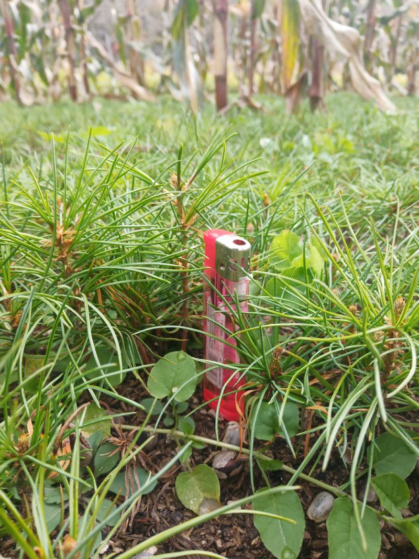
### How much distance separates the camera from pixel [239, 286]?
It's 23.1 centimetres away.

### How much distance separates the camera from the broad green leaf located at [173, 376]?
It's 22.9 centimetres away.

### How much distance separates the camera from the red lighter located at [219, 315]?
It's 23.9 centimetres away.

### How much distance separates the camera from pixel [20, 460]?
It's 18.3 centimetres away.

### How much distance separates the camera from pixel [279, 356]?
It's 22.1 centimetres away.

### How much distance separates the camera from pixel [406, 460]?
It's 20.9 centimetres away.

